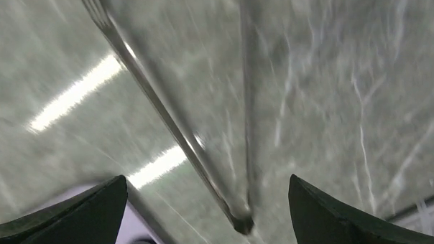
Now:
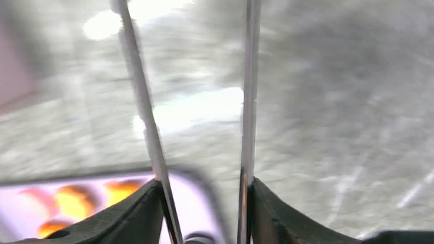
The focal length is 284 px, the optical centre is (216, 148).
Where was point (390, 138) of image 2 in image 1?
[239, 90]
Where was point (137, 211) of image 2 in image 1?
on the gripper
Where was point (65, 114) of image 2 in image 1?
out of view
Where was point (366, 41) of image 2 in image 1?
[183, 23]
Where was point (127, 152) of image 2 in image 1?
[44, 182]
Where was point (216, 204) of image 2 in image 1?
[138, 202]
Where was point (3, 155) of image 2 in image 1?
out of view
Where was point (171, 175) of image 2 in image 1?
hidden
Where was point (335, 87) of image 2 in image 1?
[180, 64]
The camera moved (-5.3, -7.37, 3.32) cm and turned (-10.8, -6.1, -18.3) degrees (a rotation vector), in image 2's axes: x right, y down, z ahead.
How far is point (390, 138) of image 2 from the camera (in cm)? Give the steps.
In image 1: (239, 90)
Lens distortion: small
Without the rotation = (239, 90) rotated by (10.8, 6.1, 18.3) degrees = (299, 47)
Parallax in x = 299 - 390 = -91 px
Pixels from centre = 299 - 216 = 83 px
Depth = (focal length * move right - pixels from centre * move ahead) / parallax = (284 * (-5.3) - 83 * 3.32) / (-91) = (-1505.2 - 275.56) / (-91) = -1780.76 / (-91) = 19.6 cm
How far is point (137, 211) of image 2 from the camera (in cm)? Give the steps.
In image 1: it moves with the camera, so can't triangulate
Depth: about 9.7 cm
